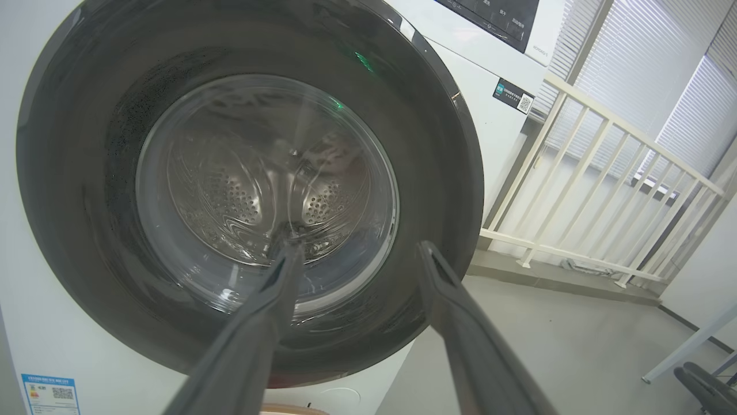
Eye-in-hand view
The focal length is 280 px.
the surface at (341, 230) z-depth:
0.4 m.
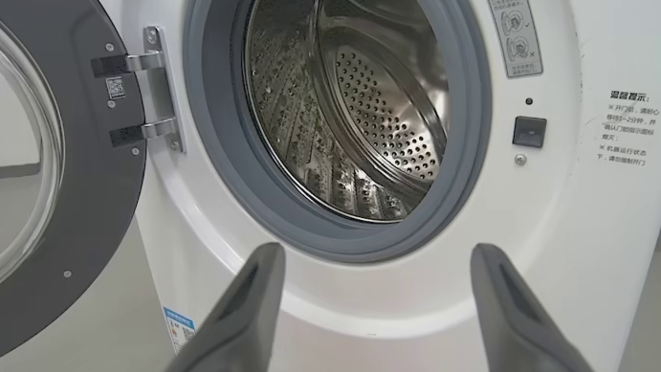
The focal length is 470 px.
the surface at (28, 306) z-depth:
0.5 m.
